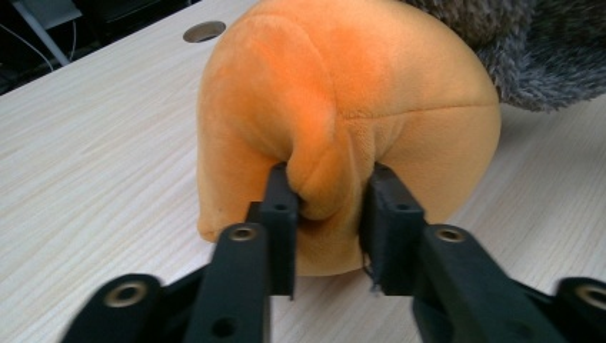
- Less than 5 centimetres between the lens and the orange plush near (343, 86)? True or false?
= False.
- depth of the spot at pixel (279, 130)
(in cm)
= 9.3
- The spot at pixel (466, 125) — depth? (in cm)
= 10.4
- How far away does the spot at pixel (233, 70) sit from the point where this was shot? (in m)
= 0.095
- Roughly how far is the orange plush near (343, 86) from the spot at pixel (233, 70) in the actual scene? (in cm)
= 3.4
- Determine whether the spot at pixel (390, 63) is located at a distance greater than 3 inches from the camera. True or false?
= True.
